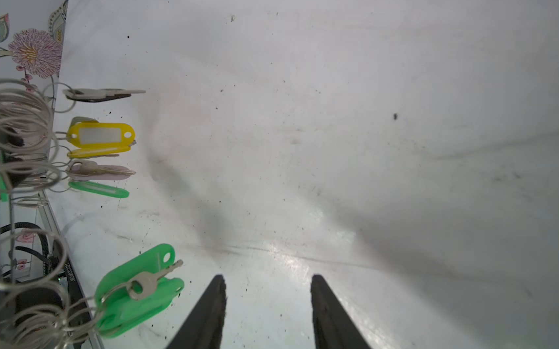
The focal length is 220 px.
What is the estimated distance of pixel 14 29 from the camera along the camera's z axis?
0.394m

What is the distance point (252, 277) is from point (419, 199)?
0.116m

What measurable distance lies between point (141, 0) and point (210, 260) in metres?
0.286

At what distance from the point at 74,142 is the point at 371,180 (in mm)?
198

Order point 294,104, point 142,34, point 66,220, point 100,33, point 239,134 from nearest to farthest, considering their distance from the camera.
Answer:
point 294,104 < point 239,134 < point 142,34 < point 100,33 < point 66,220

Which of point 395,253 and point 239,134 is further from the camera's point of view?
point 239,134

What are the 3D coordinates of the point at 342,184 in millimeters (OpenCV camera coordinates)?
(34, 5, 125)

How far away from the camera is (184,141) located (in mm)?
200

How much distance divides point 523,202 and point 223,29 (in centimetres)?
20.0

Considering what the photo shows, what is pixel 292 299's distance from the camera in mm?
144

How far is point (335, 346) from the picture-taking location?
0.220 ft

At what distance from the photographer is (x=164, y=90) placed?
0.217m

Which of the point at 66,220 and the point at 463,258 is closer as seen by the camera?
the point at 463,258

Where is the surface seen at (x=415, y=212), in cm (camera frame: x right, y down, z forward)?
(6.3, 1.6, 10.8)

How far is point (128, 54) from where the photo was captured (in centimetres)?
25.9

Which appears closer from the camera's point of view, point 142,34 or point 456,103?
point 456,103

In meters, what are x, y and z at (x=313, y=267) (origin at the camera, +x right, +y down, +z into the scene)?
(0.020, 0.052, 0.136)

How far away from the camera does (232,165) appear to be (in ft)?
0.552

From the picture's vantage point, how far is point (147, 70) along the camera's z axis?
0.234 meters

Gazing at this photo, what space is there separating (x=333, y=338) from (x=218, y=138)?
0.146 meters

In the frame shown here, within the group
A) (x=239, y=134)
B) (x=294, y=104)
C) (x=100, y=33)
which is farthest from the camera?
(x=100, y=33)

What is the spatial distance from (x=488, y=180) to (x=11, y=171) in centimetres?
25.8

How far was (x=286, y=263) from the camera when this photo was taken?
146 millimetres
